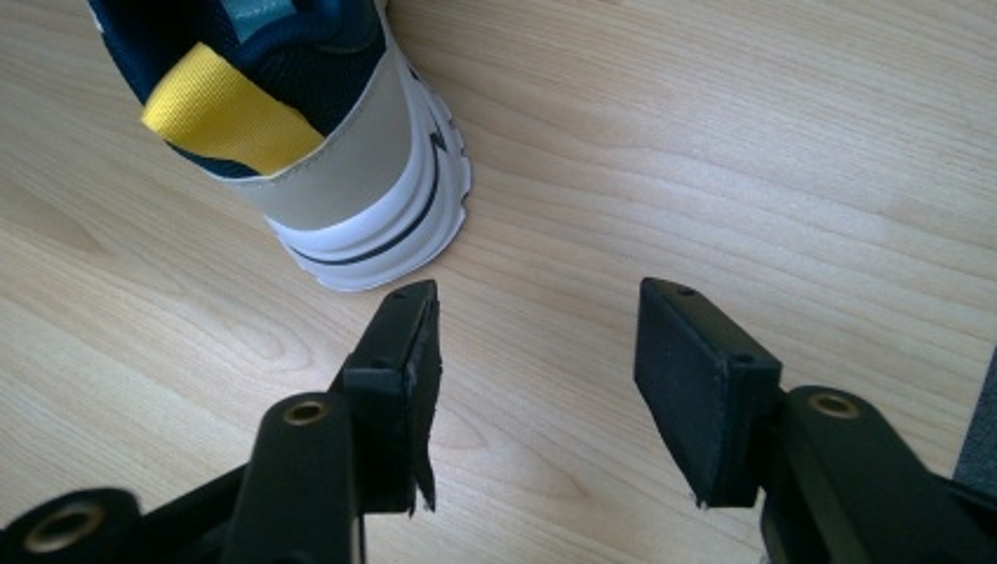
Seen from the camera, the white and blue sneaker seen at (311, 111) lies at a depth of thirteen centimetres.
